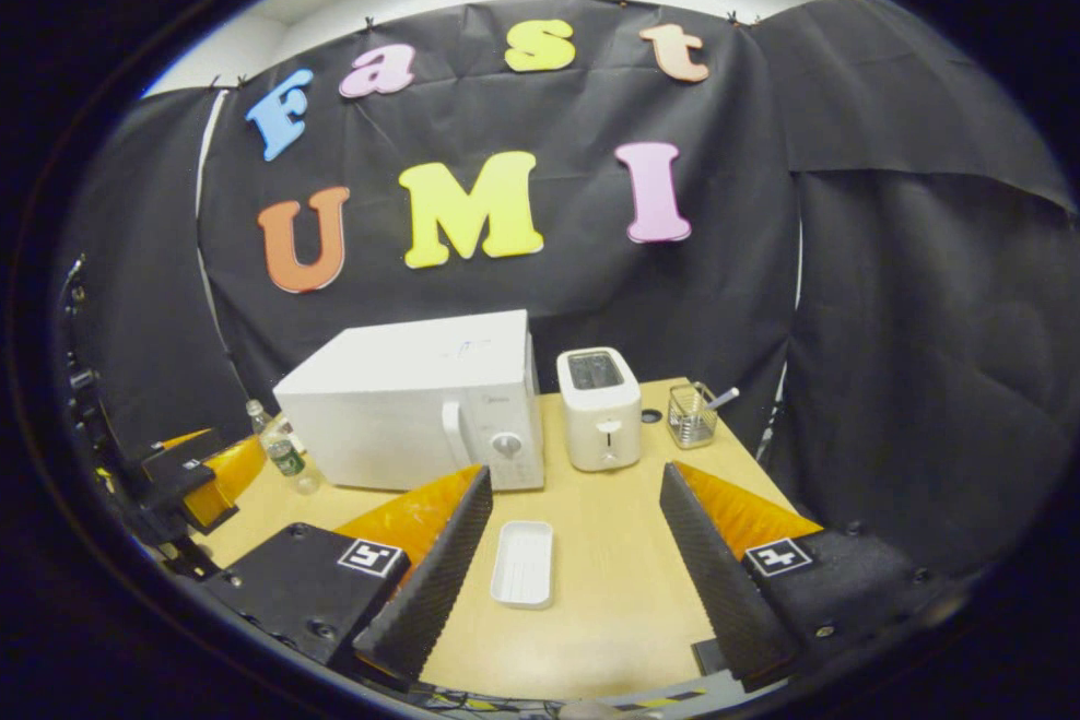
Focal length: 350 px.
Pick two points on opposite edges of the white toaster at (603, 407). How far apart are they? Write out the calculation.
Real size ~ 11.6 cm
Edge pixels: (565, 413), (640, 403)
Size in pixels = sqrt((640 - 565)**2 + (413 - 403)**2) = 76 px
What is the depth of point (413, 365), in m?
0.49
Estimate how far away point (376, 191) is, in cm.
71.0
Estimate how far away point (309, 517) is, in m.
0.41
